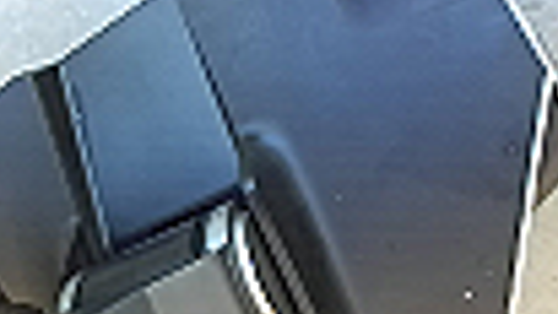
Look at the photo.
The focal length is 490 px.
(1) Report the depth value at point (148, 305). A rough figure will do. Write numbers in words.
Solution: twenty-six centimetres
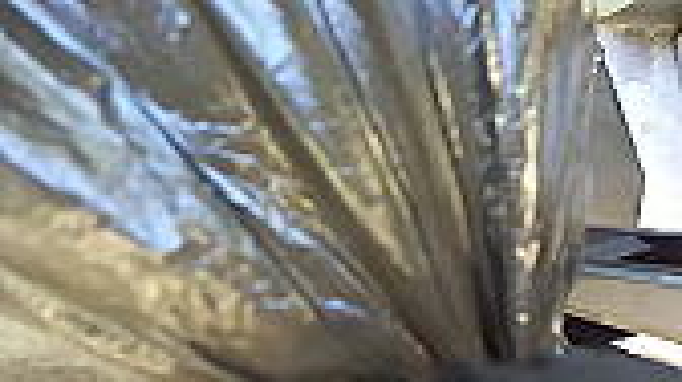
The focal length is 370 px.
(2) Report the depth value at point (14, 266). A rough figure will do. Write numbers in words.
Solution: nine centimetres
